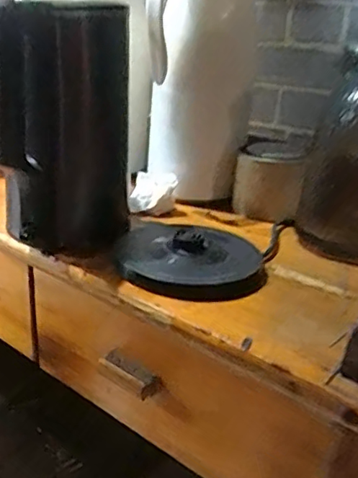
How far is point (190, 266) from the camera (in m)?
0.540
